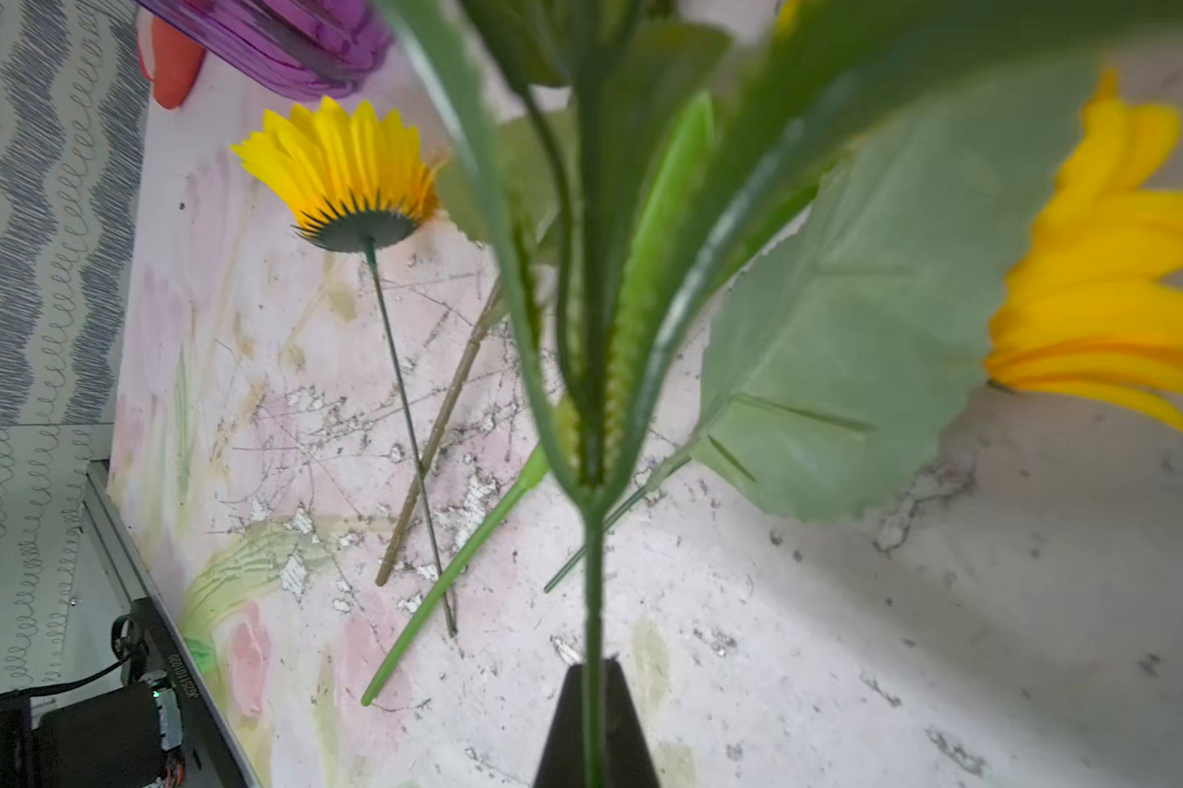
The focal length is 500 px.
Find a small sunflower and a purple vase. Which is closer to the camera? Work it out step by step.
Small sunflower: at (339, 163), depth ≈ 16.9 cm
Purple vase: at (299, 31), depth ≈ 20.4 cm
Depths: 16.9 < 20.4
Answer: small sunflower
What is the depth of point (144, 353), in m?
0.420
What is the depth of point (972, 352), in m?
0.070
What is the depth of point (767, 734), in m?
0.131
